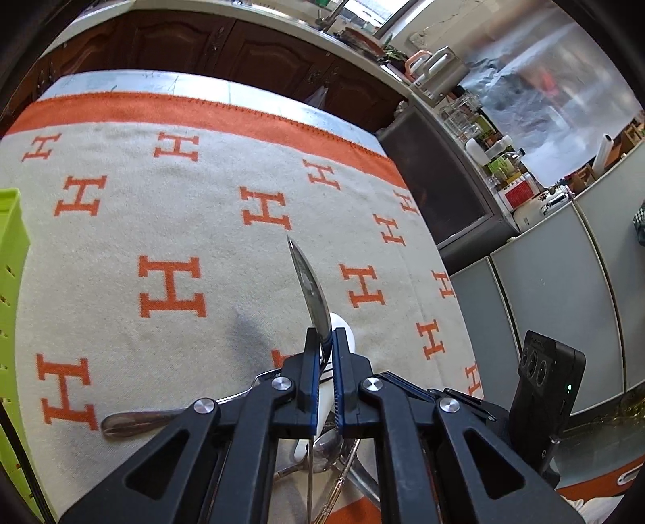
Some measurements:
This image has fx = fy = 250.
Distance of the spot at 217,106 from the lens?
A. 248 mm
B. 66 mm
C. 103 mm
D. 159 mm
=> A
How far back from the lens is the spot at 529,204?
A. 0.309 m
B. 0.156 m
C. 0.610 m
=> C
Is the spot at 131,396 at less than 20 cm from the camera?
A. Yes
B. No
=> A
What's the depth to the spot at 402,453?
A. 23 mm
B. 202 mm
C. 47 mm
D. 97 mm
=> C
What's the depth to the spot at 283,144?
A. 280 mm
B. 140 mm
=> A
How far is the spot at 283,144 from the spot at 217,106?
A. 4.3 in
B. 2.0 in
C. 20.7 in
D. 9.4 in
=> A
